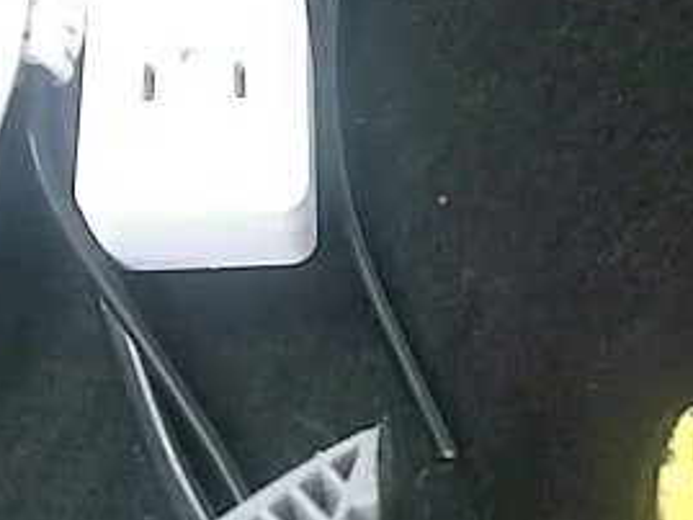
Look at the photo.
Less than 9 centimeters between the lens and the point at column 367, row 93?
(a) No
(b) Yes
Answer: (a)
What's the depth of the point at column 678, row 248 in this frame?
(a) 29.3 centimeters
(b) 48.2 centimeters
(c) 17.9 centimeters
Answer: (c)
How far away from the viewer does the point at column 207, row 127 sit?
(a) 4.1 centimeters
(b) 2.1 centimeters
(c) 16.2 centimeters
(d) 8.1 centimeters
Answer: (c)
